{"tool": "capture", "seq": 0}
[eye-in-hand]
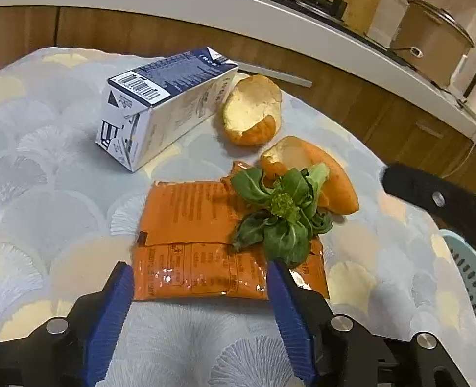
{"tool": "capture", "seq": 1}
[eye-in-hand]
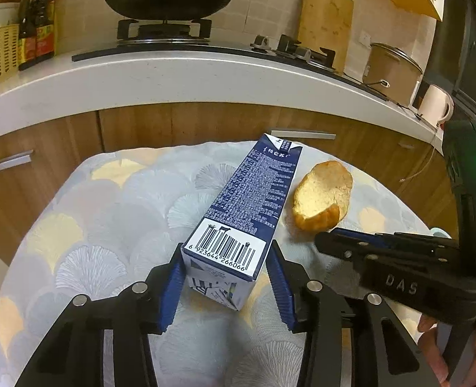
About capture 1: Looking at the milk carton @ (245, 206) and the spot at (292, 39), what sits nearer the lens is the milk carton @ (245, 206).
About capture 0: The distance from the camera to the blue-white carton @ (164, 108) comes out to 17.2cm.
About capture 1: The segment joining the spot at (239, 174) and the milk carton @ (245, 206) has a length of 2.8cm.
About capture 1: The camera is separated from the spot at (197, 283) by 11.0cm.
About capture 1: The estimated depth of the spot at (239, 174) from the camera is 13.5cm.
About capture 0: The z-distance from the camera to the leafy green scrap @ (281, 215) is 15.3cm.
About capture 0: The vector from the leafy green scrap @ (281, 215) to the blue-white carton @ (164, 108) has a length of 9.3cm.
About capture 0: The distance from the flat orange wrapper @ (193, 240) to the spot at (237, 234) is 2.3cm.
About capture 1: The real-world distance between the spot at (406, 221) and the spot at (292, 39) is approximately 55.4cm.
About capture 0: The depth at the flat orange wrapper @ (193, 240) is 15.5cm.
